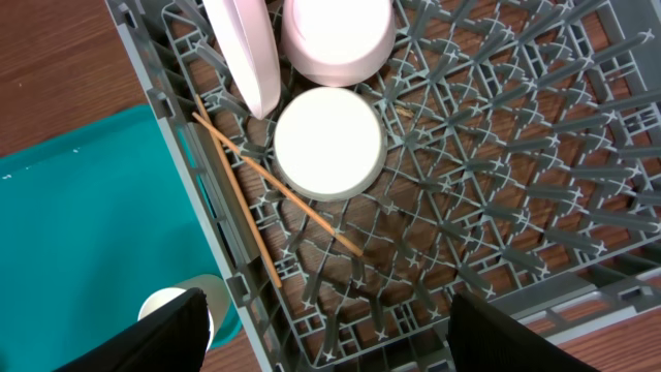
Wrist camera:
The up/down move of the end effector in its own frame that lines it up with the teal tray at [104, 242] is 167 millimetres down.
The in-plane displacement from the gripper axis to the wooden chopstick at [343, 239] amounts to 15 millimetres right and 132 millimetres down.
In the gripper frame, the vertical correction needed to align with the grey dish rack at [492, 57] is 46 millimetres up.
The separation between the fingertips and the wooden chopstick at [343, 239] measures 268 millimetres.
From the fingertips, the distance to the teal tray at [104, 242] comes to 427 millimetres.
